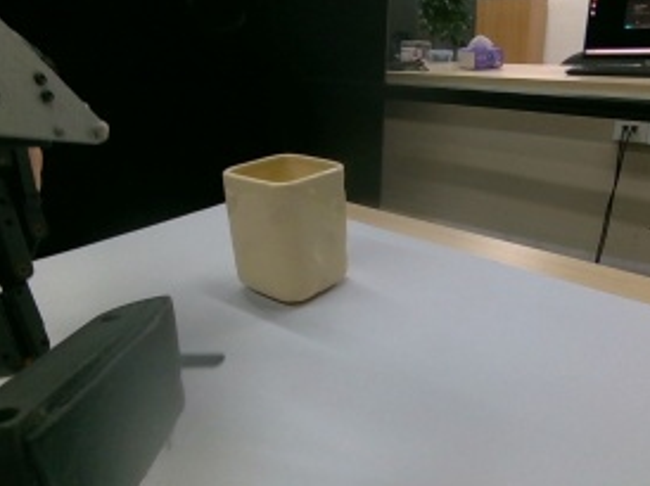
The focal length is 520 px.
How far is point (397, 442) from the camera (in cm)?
30.1
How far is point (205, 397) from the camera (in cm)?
33.9
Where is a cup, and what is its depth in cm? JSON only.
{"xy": [285, 190], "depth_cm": 39.8}
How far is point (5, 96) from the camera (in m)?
0.194
